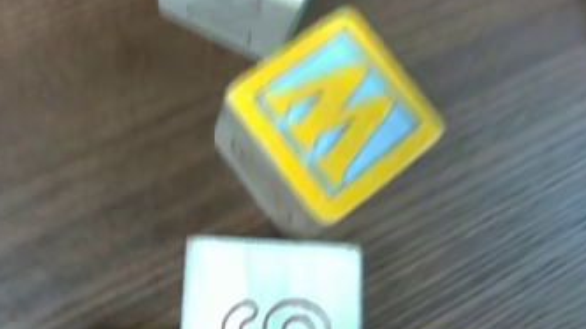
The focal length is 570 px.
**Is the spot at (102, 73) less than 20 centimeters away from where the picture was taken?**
Yes.

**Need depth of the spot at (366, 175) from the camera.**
10.1 centimeters.

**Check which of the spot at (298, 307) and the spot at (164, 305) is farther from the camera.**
The spot at (164, 305).

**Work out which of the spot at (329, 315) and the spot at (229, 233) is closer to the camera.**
The spot at (329, 315).

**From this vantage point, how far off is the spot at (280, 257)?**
9.7 centimeters.

